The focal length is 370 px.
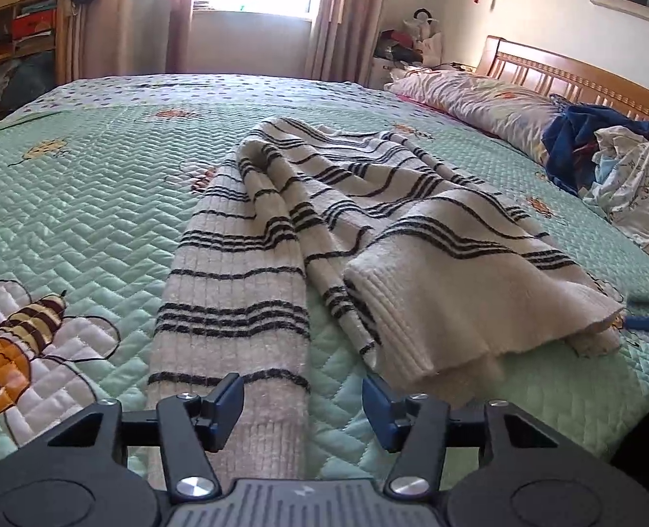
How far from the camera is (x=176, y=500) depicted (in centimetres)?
5.6

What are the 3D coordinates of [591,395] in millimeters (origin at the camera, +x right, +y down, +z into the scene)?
(230, 105, 235)

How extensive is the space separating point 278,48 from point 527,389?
2733mm

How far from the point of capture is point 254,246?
29.8 centimetres

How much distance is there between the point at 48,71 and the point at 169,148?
1.956 meters

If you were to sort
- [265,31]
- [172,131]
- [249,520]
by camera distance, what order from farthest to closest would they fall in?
[265,31]
[172,131]
[249,520]

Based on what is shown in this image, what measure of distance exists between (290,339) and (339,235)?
140mm

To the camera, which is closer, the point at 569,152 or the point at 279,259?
the point at 279,259

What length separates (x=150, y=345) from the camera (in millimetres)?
208

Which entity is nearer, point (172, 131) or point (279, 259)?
point (279, 259)

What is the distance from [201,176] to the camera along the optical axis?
438 mm

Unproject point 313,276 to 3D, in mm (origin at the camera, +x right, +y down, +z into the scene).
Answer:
(-8, 10, 281)

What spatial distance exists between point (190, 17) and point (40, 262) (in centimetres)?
241.4

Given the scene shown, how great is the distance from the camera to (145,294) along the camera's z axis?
0.807 feet

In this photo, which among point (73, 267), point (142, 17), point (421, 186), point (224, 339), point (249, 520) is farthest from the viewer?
point (142, 17)

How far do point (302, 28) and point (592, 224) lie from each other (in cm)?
245.1

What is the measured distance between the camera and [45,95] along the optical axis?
0.940 meters

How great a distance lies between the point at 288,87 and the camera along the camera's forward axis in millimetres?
1342

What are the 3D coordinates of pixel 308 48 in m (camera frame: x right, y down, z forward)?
(-0.099, -1.615, 2.402)

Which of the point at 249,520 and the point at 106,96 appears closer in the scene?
the point at 249,520

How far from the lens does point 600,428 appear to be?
0.678 ft

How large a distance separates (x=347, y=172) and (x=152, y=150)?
12.10 inches

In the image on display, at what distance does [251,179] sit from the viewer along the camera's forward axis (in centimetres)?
34.8
